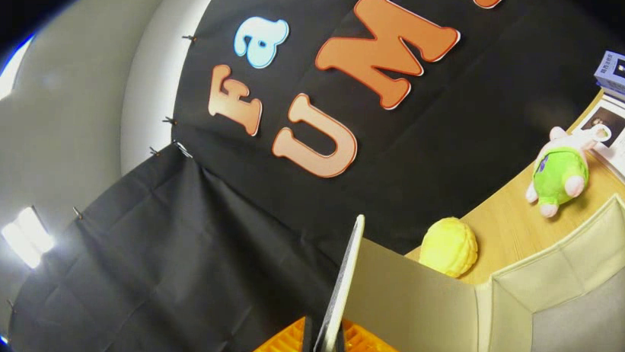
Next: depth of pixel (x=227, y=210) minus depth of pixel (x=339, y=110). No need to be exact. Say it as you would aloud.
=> Three hundred thirty-five millimetres.
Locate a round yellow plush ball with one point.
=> (x=451, y=244)
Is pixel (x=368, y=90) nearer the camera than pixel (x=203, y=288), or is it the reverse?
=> Pixel (x=368, y=90).
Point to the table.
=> (x=514, y=228)
